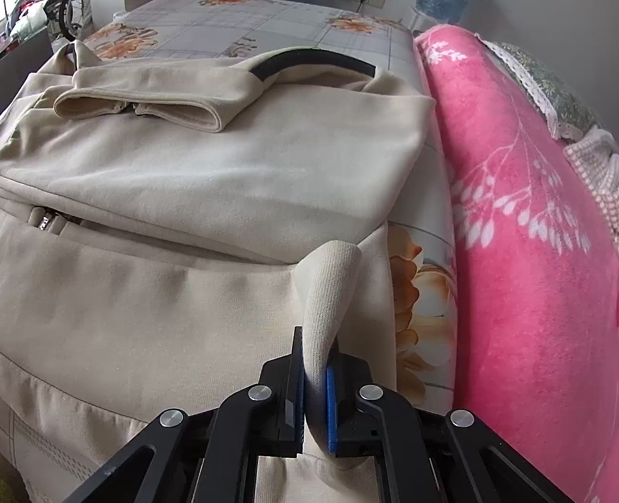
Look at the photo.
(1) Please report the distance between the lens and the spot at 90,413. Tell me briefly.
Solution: Roughly 10.5 cm from the viewpoint.
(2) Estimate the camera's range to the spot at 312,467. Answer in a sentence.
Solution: The camera is 10.0 cm from the spot at 312,467.
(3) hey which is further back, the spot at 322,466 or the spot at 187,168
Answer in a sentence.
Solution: I'd go with the spot at 187,168.
